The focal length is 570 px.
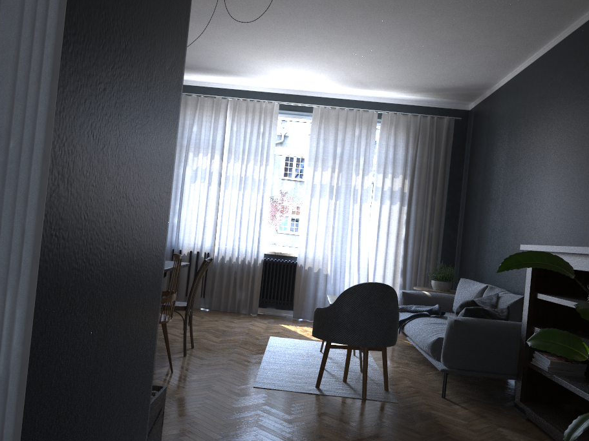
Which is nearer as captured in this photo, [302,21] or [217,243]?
[302,21]

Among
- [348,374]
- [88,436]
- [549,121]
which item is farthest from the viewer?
[549,121]

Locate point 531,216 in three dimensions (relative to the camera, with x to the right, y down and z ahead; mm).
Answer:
(2125, -34, 5179)

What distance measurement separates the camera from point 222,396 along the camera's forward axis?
3671 millimetres

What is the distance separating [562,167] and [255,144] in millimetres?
3912

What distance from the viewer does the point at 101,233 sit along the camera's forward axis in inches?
53.8

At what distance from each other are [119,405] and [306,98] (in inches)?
252

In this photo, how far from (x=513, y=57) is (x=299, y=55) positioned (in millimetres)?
2150

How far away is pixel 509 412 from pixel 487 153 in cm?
349

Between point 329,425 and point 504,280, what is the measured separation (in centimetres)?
309

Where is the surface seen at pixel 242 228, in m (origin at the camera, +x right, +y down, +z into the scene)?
(-0.67, 0.10, 7.40)

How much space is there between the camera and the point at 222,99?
7.52 metres

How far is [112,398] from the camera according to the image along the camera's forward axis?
1581 mm

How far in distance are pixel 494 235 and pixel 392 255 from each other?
5.11ft

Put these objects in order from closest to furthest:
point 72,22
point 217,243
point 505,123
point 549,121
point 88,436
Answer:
1. point 72,22
2. point 88,436
3. point 549,121
4. point 505,123
5. point 217,243

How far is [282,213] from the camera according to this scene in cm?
758

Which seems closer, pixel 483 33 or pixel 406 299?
pixel 483 33

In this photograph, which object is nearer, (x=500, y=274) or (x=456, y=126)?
(x=500, y=274)

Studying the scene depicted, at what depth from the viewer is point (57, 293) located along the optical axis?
115 centimetres

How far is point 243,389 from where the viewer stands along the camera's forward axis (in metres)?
3.87

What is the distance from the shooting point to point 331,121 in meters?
7.46

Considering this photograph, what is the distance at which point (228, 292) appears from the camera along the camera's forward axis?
292 inches

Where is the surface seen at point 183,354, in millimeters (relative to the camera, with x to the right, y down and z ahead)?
(-905, 1100, 4666)
